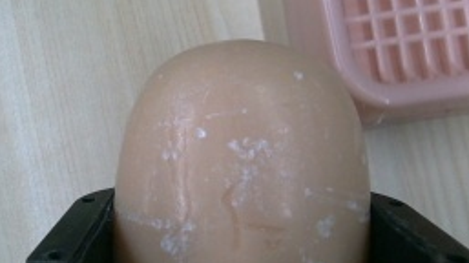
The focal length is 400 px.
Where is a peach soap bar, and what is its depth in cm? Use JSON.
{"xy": [243, 232], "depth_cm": 6.7}
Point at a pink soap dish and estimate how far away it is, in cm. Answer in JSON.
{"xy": [440, 30], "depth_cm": 14.3}
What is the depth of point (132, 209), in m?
0.074
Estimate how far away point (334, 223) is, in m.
0.072
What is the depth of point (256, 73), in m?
0.072
